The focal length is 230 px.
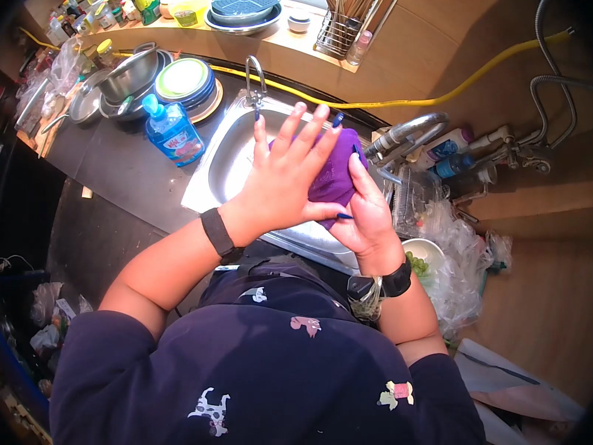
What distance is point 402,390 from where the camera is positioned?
15.8 cm

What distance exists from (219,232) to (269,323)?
0.370 ft

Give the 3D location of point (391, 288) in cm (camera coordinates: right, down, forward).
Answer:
(12.3, 8.5, 26.8)

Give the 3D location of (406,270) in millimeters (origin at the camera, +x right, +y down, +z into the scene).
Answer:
(144, 63, 270)

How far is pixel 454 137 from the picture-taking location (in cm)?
51.0

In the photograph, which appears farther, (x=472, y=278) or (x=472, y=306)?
(x=472, y=278)

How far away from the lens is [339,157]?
0.812 feet

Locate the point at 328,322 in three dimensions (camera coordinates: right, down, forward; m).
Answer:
(0.038, 0.116, 0.246)

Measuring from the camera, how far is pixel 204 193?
620 mm

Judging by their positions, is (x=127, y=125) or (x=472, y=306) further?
(x=127, y=125)

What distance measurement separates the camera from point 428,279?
609 millimetres

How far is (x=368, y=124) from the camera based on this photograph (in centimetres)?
71.4

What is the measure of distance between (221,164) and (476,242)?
81.6 centimetres

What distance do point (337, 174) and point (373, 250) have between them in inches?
4.04

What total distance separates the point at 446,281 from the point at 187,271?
71.2cm

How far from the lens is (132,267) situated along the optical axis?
22.8 cm

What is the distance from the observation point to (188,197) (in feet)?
2.003

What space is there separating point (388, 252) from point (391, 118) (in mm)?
552

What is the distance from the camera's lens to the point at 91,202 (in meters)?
1.221

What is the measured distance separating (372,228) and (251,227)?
0.448 ft
